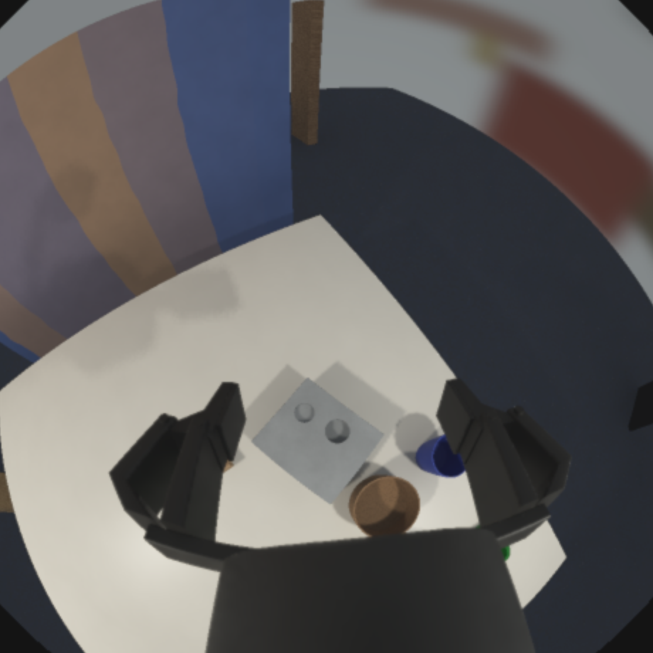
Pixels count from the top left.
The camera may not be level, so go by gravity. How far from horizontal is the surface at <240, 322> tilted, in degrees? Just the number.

0

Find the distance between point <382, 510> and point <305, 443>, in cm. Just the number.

13.8

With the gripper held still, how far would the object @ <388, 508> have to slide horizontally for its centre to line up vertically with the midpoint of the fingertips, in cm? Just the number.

11.7

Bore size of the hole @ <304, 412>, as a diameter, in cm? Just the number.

2.3

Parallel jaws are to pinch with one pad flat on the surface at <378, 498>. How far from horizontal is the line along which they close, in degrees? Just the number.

90

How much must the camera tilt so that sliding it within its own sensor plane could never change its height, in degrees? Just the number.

27

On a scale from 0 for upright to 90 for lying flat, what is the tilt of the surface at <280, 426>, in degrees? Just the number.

90

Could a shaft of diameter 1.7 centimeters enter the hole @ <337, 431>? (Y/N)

Y

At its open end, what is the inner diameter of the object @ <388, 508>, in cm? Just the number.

7.5

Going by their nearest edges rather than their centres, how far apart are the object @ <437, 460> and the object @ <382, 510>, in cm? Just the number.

2.7

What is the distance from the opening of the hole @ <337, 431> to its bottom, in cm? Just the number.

1.2

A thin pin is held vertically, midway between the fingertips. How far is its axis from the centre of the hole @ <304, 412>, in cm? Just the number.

3.3

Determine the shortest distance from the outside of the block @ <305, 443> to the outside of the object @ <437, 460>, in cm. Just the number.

5.7

